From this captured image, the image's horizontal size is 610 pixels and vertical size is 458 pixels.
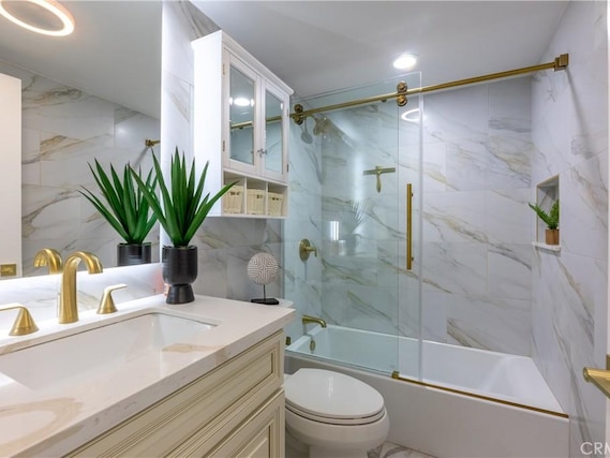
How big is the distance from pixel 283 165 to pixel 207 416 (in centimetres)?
133

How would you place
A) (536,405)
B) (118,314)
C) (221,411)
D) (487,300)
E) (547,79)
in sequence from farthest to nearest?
1. (487,300)
2. (547,79)
3. (536,405)
4. (118,314)
5. (221,411)

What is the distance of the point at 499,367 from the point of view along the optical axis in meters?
2.13

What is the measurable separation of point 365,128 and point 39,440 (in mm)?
2182

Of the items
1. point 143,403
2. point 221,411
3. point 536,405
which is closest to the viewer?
point 143,403

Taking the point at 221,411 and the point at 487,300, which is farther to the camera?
the point at 487,300

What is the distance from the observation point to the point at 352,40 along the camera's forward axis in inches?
68.4

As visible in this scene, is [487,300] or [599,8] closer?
[599,8]

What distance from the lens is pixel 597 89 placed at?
1.20m

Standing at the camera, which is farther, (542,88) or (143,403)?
(542,88)

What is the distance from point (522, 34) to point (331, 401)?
2248mm

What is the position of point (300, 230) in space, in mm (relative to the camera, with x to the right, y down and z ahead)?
(-35, 8, 2275)

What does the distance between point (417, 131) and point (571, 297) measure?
141 centimetres

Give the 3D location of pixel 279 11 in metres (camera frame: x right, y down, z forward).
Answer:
(-0.13, -1.11, 1.49)

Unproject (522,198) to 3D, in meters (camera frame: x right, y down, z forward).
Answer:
(1.60, -0.22, 2.18)

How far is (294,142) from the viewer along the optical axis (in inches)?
85.5

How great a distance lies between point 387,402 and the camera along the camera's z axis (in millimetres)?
1770

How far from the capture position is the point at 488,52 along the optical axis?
186 centimetres

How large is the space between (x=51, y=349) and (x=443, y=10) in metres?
2.12

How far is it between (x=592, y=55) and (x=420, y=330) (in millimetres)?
1703

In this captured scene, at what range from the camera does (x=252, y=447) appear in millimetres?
822

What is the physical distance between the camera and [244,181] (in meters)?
1.46

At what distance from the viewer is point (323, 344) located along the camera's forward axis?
217 cm
